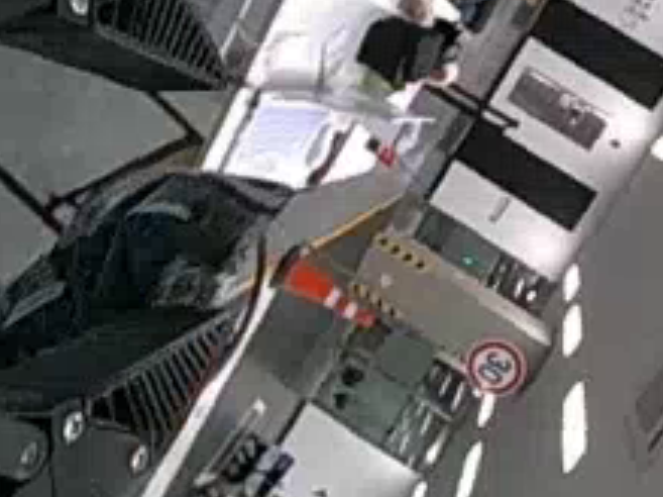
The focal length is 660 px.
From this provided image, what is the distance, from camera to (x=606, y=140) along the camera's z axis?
8.430 meters

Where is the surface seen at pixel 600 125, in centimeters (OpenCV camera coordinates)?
(365.4, -166.8, 839.8)

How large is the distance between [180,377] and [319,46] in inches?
44.27

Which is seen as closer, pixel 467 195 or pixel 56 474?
pixel 56 474

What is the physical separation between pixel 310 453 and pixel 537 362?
3.642 metres

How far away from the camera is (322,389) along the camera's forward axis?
9373mm

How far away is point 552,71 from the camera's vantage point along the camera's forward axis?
8409mm

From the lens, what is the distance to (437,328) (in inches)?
299.92

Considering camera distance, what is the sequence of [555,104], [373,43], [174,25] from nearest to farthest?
1. [174,25]
2. [373,43]
3. [555,104]

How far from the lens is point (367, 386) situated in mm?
9317

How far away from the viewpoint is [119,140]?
7.064 feet

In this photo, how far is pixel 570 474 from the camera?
497.0 centimetres

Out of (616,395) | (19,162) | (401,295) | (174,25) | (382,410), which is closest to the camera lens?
(174,25)

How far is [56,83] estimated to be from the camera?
5.938 feet

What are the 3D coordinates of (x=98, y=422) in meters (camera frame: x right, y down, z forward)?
(-0.052, 0.039, 0.162)

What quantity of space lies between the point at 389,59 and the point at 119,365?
1310mm

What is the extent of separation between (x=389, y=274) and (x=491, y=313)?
128.8 cm

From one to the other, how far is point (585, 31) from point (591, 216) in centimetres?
252.9

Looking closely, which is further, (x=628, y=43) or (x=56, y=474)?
(x=628, y=43)

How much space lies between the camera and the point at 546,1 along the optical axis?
27.047 feet

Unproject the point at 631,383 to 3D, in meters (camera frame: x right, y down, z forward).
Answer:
(2.270, 1.036, 4.744)

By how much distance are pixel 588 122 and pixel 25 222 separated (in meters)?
7.845

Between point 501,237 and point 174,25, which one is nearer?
point 174,25
